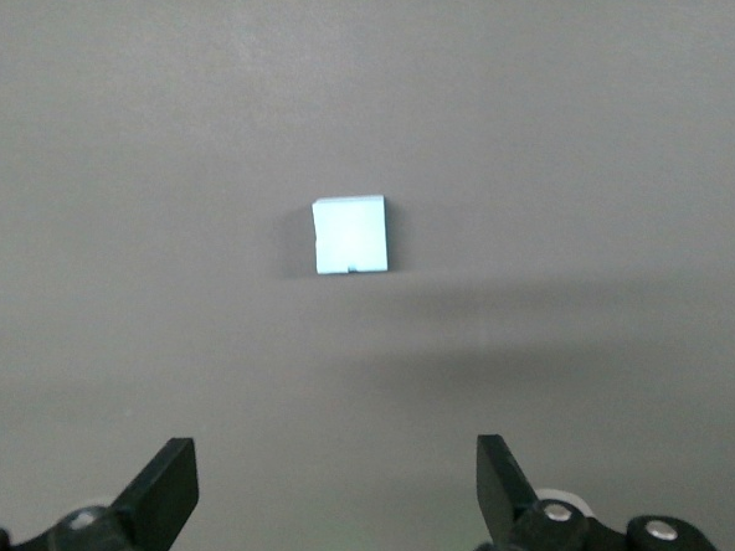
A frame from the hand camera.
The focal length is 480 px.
Question: If I'm looking through this camera, how far away is the point at (438, 49) in mm?
Answer: 428 mm.

Question: Quick one: depth of the point at (368, 403) in mm?
Answer: 500 mm.

Question: Between the point at (359, 480) and the point at (438, 49), how far is it in mm?
Answer: 441 mm.

